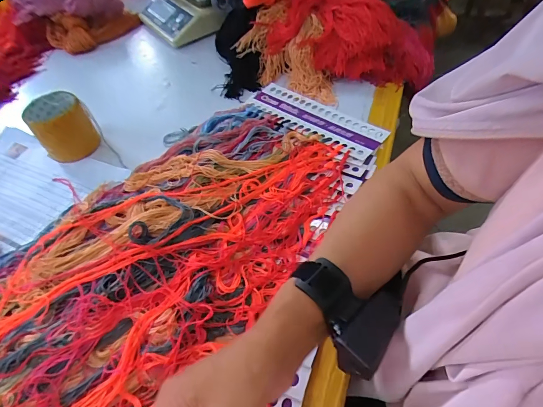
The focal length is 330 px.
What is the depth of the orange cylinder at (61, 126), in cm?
54.8
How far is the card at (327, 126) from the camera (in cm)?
54.6
